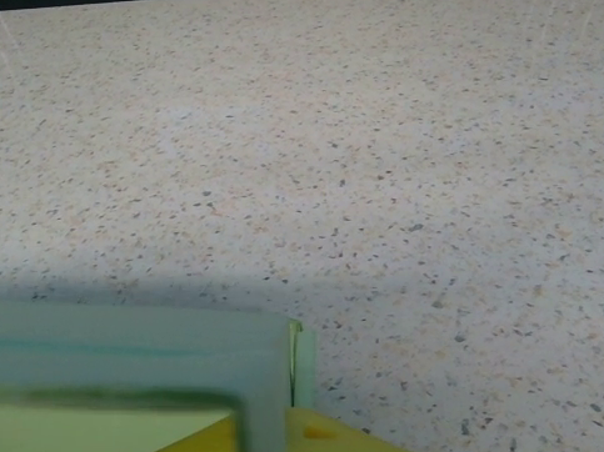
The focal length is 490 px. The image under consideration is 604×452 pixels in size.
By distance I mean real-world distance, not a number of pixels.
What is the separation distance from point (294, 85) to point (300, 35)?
0.224 ft

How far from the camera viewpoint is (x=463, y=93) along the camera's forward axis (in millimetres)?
314

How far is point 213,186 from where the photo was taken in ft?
0.868

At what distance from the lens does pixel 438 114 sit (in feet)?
0.986

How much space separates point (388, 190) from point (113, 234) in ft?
0.467

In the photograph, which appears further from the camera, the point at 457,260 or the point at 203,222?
the point at 203,222

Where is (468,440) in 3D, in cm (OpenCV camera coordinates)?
(5.8, 7.5, 17.0)

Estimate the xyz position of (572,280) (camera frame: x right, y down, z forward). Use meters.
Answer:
(0.116, 0.024, 0.215)

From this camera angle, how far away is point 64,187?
0.268 metres

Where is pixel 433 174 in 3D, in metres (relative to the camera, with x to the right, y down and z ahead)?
(0.069, -0.027, 0.264)

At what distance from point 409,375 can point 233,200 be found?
126mm

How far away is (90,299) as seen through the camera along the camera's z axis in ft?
0.709

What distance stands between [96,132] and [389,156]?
7.07 inches

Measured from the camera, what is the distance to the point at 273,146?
28.5cm

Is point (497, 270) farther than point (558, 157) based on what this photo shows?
No

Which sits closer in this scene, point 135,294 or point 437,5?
point 135,294

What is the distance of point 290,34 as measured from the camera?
1.234ft

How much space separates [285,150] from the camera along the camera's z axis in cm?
28.3

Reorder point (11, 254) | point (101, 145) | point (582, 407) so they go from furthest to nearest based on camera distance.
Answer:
1. point (101, 145)
2. point (11, 254)
3. point (582, 407)

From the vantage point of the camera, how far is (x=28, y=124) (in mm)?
312

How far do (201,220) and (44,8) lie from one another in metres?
0.353

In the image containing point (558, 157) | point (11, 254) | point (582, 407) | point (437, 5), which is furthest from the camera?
point (437, 5)

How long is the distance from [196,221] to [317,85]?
0.447 ft
